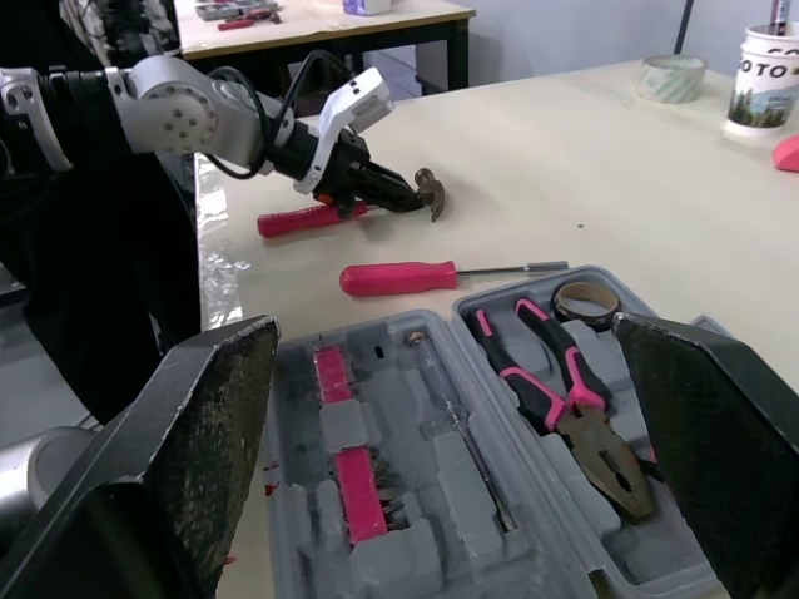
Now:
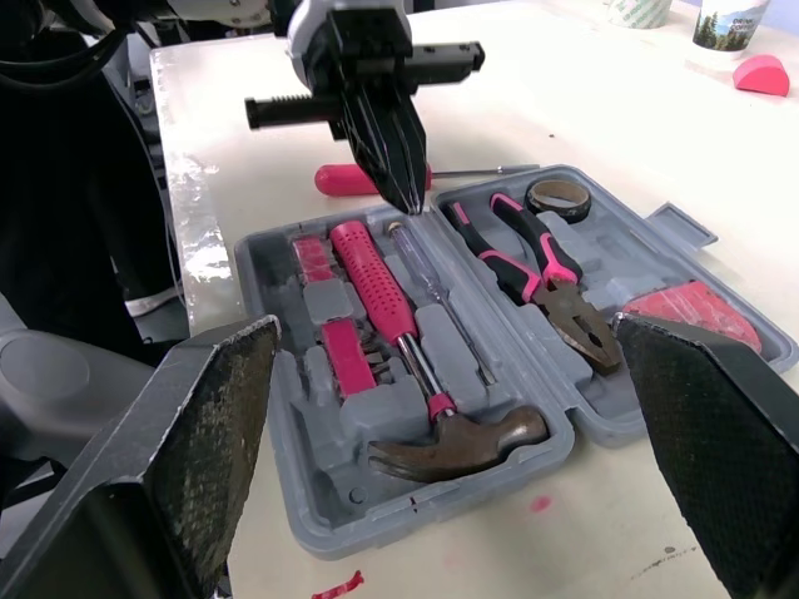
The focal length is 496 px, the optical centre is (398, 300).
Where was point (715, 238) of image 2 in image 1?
hidden
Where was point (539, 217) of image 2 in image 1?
[565, 327]
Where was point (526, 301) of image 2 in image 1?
[549, 430]
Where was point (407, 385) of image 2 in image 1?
[420, 531]
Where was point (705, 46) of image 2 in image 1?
[741, 123]
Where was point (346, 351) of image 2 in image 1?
[358, 487]
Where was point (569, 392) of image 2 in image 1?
[593, 550]
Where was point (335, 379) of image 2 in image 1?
[345, 521]
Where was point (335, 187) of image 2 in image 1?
[359, 288]
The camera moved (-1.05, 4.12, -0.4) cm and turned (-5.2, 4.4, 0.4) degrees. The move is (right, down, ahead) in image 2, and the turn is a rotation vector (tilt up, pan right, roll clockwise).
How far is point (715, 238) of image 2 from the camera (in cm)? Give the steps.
Same point in image 1: hidden, so can't triangulate
Estimated depth ≈ 27.9 cm
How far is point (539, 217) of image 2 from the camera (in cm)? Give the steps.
Same point in image 1: (565, 327)
Lens distortion: small
Without the rotation = (565, 327) rotated by (5.2, -4.4, -0.4) degrees = (523, 281)
Parallax in y = 281 - 217 = 64 px
Pixels from centre = 281 - 300 = -19 px
Depth = (focal length × move down - pixels from centre × move ahead) / parallax = (496 × 4.12 - (-19) × (-0.4)) / 64 = (2043.52 - 7.6) / 64 = 2035.92 / 64 = 31.8 cm
